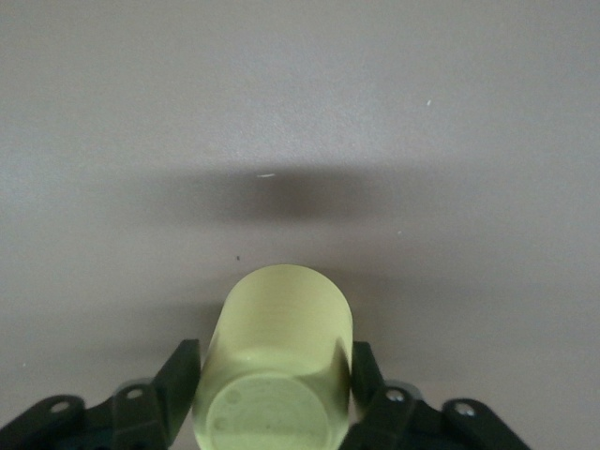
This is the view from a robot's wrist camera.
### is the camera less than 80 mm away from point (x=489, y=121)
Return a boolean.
false

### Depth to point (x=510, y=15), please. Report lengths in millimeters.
181 mm

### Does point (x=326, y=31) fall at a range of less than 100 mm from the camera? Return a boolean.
false

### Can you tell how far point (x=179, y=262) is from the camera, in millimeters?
203 mm

